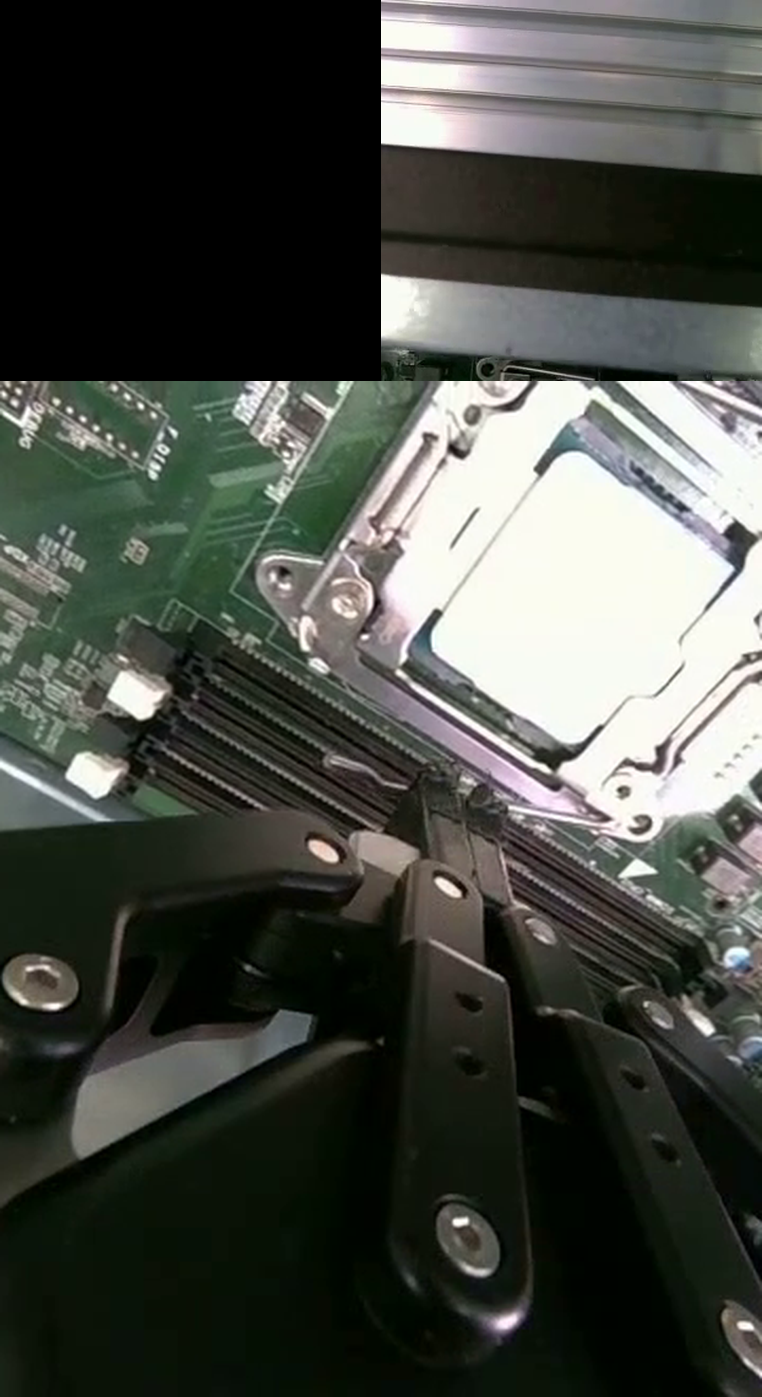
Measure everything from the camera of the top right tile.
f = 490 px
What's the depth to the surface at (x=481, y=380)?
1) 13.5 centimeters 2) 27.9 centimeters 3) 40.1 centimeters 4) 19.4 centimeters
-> 4
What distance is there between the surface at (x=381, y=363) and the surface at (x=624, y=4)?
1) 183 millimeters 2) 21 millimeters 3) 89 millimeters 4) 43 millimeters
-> 1
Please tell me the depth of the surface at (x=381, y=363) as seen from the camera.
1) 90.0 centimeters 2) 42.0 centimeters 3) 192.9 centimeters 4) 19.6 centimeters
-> 4
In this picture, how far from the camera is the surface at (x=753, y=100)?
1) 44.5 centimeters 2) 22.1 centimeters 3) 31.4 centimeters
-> 2
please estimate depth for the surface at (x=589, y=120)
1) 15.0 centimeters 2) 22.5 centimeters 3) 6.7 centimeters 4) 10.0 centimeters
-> 2
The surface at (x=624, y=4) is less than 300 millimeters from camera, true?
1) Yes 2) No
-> 1
